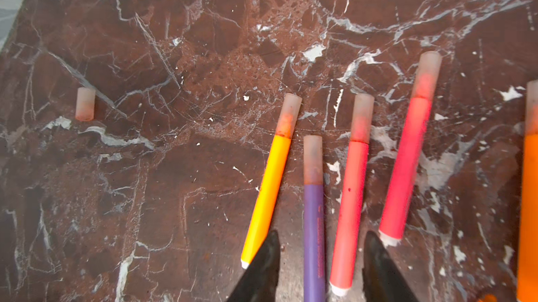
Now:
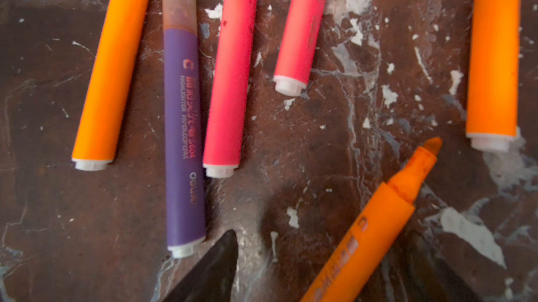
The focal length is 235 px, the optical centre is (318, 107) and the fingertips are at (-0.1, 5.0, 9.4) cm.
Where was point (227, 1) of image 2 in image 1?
[349, 173]
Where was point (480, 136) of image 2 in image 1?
out of view
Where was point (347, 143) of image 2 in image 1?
[428, 283]
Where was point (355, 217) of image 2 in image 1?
out of view
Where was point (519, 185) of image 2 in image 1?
out of view
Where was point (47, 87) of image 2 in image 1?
[213, 195]
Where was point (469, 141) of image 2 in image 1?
out of view
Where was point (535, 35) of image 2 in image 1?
out of view
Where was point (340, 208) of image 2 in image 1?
out of view
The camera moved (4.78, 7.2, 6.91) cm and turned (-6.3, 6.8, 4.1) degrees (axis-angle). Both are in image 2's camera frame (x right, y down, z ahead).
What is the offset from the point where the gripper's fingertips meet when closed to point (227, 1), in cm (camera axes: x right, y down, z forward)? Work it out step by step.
Same point in image 1: (349, 173)
Lens distortion: small, but non-square pixels can throw off triangulation
Depth ≈ 11.0 cm
Right of the camera ≈ -4.2 cm
Down from the camera ≈ -4.7 cm
Offset = (right, down, depth) - fingertips = (-4.2, -4.7, 11.0) - (-0.1, 5.0, 9.4) = (-4.1, -9.7, 1.6) cm
Between the fingers? no
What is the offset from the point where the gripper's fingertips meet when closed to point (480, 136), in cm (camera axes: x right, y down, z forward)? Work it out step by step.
Same point in image 1: out of view, so can't triangulate
Depth ≈ 8.9 cm
Right of the camera = (x - centre x) · depth / focal length = (480 - 318) · 8.9 / 235 = 6.1 cm
Down from the camera = (y - centre y) · depth / focal length = (136 - 107) · 8.9 / 235 = 1.1 cm
Offset = (right, down, depth) - fingertips = (6.1, 1.1, 8.9) - (-0.1, 5.0, 9.4) = (6.2, -3.9, -0.5) cm
Between the fingers? no
